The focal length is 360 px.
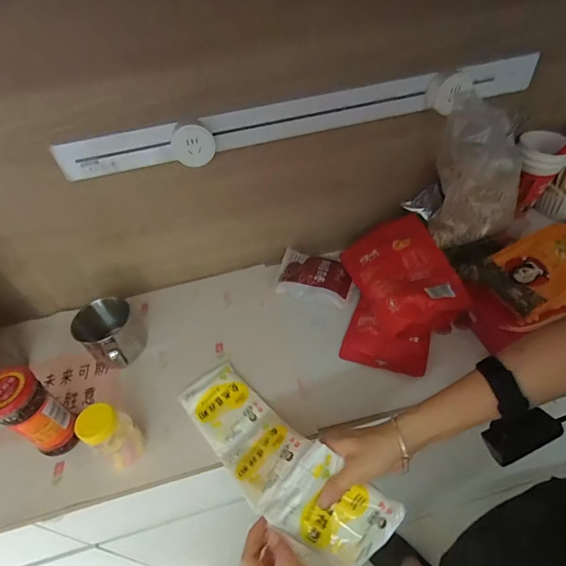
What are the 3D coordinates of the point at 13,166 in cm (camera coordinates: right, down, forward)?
(-38.6, -16.7, 52.4)

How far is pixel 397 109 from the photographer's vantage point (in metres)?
0.560

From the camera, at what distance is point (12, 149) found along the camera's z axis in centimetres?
50.7

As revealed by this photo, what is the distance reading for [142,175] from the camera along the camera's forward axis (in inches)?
22.26

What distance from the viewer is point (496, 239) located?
0.639 meters

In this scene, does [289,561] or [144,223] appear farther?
[144,223]

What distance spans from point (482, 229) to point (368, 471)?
466mm

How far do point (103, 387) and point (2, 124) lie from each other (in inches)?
15.76

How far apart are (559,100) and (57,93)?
3.103ft

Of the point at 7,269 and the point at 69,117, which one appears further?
the point at 7,269

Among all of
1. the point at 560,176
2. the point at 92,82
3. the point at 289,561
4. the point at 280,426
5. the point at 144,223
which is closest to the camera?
the point at 289,561

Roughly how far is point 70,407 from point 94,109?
44.2 cm

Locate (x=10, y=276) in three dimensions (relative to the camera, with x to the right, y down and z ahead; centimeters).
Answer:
(-48.3, -1.2, 64.7)

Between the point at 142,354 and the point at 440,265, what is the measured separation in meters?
0.516

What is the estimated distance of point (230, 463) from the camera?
0.466m

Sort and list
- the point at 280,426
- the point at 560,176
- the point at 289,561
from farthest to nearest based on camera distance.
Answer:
the point at 560,176 > the point at 280,426 > the point at 289,561

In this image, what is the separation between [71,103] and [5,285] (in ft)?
1.201

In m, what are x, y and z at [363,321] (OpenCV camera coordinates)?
(0.133, 0.063, 0.604)

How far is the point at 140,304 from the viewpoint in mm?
687

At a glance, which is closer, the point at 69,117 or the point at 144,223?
the point at 69,117

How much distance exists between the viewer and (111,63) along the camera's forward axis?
49.7cm

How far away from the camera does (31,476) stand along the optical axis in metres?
0.500

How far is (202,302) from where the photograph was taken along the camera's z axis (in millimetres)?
660
